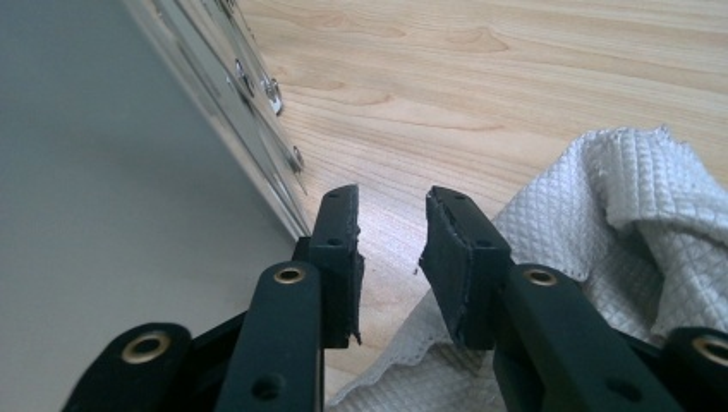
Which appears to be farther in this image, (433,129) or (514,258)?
(433,129)

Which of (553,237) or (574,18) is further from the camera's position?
(574,18)

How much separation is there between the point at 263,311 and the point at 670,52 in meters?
0.243

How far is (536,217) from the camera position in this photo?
0.369ft

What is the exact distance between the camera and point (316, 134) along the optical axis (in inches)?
8.27

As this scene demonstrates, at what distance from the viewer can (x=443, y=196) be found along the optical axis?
0.327 ft

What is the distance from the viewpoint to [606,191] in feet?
0.358

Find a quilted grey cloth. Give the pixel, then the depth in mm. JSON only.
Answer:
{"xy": [601, 198], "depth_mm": 112}

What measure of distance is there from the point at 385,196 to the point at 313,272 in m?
0.110

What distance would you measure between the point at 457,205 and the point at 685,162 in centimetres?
7.1

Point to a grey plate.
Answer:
(103,213)

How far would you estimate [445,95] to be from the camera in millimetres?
208

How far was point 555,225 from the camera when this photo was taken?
0.363 ft

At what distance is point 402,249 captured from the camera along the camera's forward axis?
16.2cm

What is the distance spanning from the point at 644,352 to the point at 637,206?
4.9 centimetres

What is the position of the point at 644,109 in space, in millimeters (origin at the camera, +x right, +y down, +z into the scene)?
(136, -47, 177)

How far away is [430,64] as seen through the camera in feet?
0.738

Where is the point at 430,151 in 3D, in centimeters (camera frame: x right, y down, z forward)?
(3.4, -2.8, 18.8)

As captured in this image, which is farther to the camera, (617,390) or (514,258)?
(514,258)
